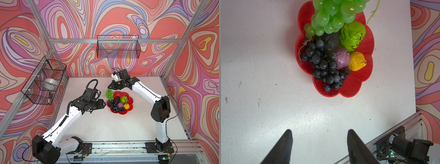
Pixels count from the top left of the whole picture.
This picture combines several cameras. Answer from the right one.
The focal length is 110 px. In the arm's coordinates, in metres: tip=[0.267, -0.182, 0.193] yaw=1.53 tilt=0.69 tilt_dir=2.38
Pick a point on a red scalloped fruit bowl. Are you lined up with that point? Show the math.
Red scalloped fruit bowl: at (352, 87)
Spot straight below the gripper: (281, 101)
Gap right in the picture ~ 0.189 m
Gap up in the picture ~ 0.024 m
Picture right, in the arm's axes = (cos(yaw), sin(yaw)) = (cos(1.53), sin(1.53)) = (0.041, 0.999)
Picture up, in the arm's axes = (-sin(yaw), cos(yaw)) = (-0.999, 0.041)
Move = gap right * picture right + gap up * picture up = 0.189 * (0.041, 0.999) + 0.024 * (-0.999, 0.041) = (-0.016, 0.190) m
Target = tip + move = (0.267, -0.182) + (-0.016, 0.190) = (0.251, 0.008) m
Length of the move = sqrt((-0.016)**2 + 0.190**2) = 0.191 m
Lined up (within 0.02 m)? 0.191 >= 0.02, so no
